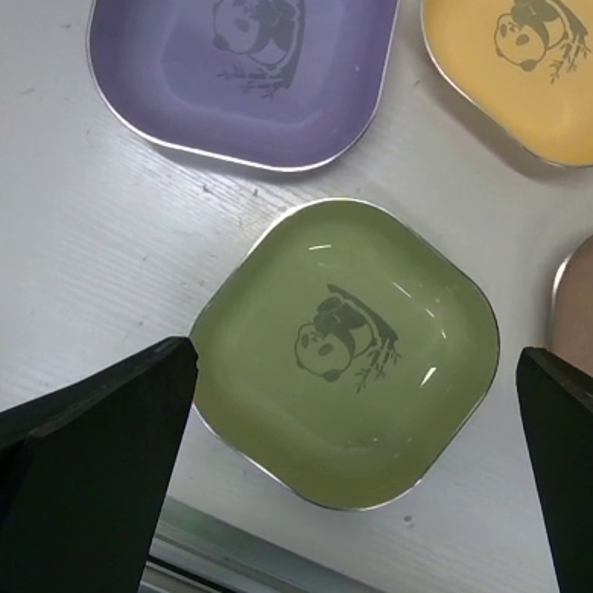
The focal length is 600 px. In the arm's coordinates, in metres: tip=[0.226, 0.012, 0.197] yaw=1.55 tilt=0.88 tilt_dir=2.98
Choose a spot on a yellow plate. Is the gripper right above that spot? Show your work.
Yellow plate: pixel (564, 23)
Where the gripper would land: (311, 313)
Error right in the image ≈ 0.147 m
Error up in the image ≈ 0.169 m
Image right, in the arm's axes = (cos(yaw), sin(yaw)) = (cos(1.55), sin(1.55)) = (0.021, 1.000)
Image up, in the arm's axes = (-sin(yaw), cos(yaw)) = (-1.000, 0.021)
Move = error right · image right + error up · image up = 0.147 · (0.021, 1.000) + 0.169 · (-1.000, 0.021) = (-0.166, 0.151) m
Goal = tip + move = (0.226, 0.012) + (-0.166, 0.151) = (0.060, 0.163) m
Length of the move = √((-0.166)² + 0.151²) = 0.224 m
Lined up (within 0.02 m)? 0.224 ≥ 0.02, so no
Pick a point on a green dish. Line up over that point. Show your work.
Green dish: pixel (348, 344)
Where the gripper would land: (311, 313)
Error right in the image ≈ 0.021 m
Error up in the image ≈ -0.018 m
Image right, in the arm's axes = (cos(yaw), sin(yaw)) = (cos(1.55), sin(1.55)) = (0.021, 1.000)
Image up, in the arm's axes = (-sin(yaw), cos(yaw)) = (-1.000, 0.021)
Move = error right · image right + error up · image up = 0.021 · (0.021, 1.000) + (-0.018) · (-1.000, 0.021) = (0.018, 0.021) m
Goal = tip + move = (0.226, 0.012) + (0.018, 0.021) = (0.244, 0.033) m
Length of the move = √(0.018² + 0.021²) = 0.028 m
Lined up before moving (within 0.02 m)? 0.028 ≥ 0.02, so no
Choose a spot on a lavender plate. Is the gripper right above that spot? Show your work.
Lavender plate: pixel (241, 31)
Where the gripper would land: (311, 313)
Error right in the image ≈ -0.038 m
Error up in the image ≈ 0.153 m
Image right, in the arm's axes = (cos(yaw), sin(yaw)) = (cos(1.55), sin(1.55)) = (0.021, 1.000)
Image up, in the arm's axes = (-sin(yaw), cos(yaw)) = (-1.000, 0.021)
Move = error right · image right + error up · image up = -0.038 · (0.021, 1.000) + 0.153 · (-1.000, 0.021) = (-0.154, -0.035) m
Goal = tip + move = (0.226, 0.012) + (-0.154, -0.035) = (0.072, -0.023) m
Length of the move = √((-0.154)² + (-0.035)²) = 0.158 m
Lined up (within 0.02 m)? 0.158 ≥ 0.02, so no
